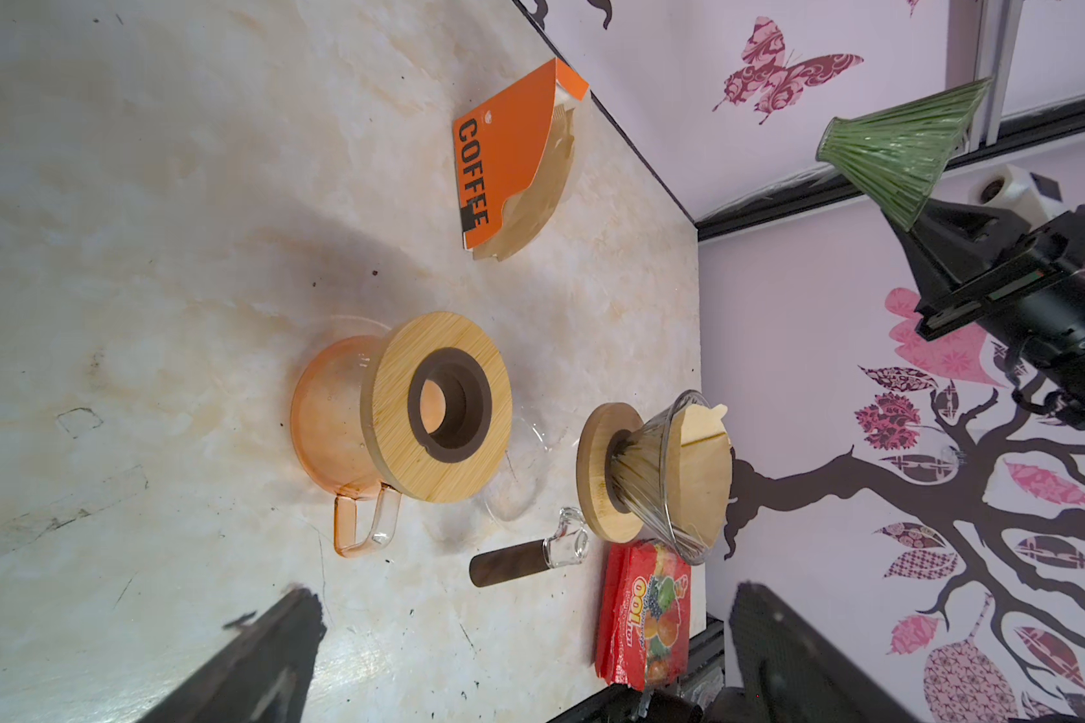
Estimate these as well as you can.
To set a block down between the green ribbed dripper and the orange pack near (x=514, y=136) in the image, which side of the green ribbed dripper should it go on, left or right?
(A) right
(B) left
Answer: (B)
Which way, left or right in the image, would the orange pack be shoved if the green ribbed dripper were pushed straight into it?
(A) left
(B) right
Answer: (A)
